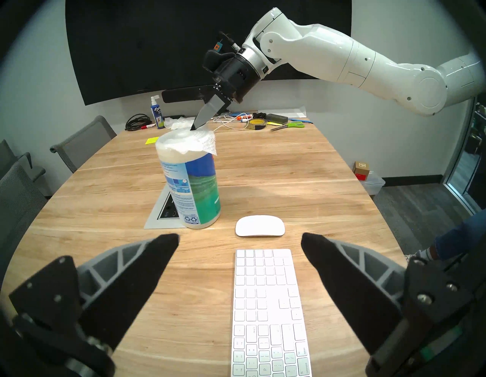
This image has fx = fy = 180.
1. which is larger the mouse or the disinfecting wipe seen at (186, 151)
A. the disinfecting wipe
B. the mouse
A. the disinfecting wipe
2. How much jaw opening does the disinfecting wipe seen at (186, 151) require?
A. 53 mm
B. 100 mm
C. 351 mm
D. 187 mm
B. 100 mm
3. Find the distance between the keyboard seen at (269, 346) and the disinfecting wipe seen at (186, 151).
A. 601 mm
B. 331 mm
B. 331 mm
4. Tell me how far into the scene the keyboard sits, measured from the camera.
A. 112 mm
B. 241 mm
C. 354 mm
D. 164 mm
B. 241 mm
